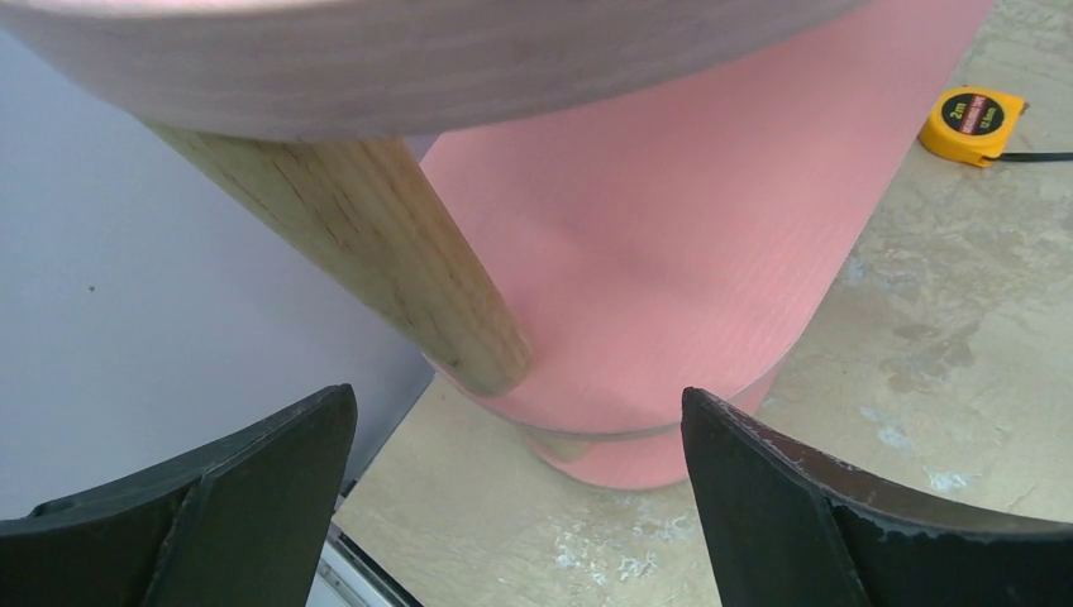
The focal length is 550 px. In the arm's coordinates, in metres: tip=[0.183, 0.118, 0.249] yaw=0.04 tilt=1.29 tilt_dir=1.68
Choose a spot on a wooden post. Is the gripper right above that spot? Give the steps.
Wooden post: at (344, 199)
Where the gripper would land: (516, 395)
Gap right in the picture ≈ -0.012 m
Gap up in the picture ≈ 0.015 m
Picture right, in the arm's axes = (cos(yaw), sin(yaw)) = (cos(0.04), sin(0.04)) = (0.999, 0.040)
Picture up, in the arm's axes = (-sin(yaw), cos(yaw)) = (-0.040, 0.999)
Move = gap right * picture right + gap up * picture up = -0.012 * (0.999, 0.040) + 0.015 * (-0.040, 0.999) = (-0.013, 0.015) m
Target = tip + move = (0.183, 0.118) + (-0.013, 0.015) = (0.170, 0.133) m
Distance to move = sqrt((-0.013)^2 + 0.015^2) = 0.01985 m
Lined up (within 0.02 m)? 0.01985 < 0.02, so yes
